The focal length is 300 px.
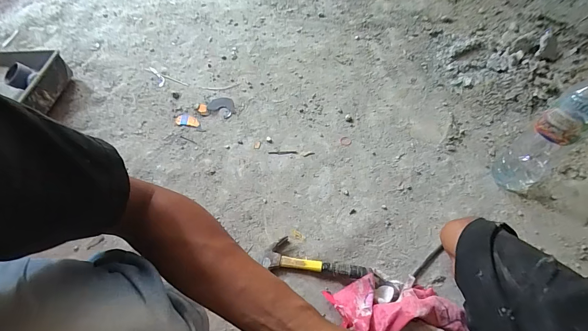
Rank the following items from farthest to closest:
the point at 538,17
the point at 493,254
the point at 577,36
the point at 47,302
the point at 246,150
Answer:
the point at 538,17, the point at 577,36, the point at 246,150, the point at 493,254, the point at 47,302

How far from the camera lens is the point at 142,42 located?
3.274ft

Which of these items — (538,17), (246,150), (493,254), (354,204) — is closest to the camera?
(493,254)

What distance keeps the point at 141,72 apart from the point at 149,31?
19.1 centimetres

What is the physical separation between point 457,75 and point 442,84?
5.9 centimetres

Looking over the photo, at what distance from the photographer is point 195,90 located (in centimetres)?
91.1

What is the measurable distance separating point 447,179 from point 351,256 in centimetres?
31.7

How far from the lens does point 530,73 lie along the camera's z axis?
90.2cm

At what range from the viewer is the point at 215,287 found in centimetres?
29.9

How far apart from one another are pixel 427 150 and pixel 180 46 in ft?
2.770

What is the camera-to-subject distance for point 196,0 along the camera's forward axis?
1.133m

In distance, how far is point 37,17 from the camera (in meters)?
1.042

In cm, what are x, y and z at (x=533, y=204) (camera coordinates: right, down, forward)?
(57.0, 9.2, 71.4)

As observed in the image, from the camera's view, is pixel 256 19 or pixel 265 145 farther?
pixel 256 19

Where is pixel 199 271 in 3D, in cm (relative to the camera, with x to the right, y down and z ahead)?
(-9.6, 10.7, 30.4)

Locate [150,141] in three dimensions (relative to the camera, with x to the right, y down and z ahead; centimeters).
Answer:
(-38.9, -6.6, 81.5)

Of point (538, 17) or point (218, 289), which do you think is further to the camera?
point (538, 17)

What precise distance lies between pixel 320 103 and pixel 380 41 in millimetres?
349

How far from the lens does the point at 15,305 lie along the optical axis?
0.234m

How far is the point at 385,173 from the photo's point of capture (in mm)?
765

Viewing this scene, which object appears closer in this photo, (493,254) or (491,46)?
(493,254)

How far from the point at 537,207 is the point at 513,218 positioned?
2.98 inches

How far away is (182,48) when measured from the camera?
1003 millimetres
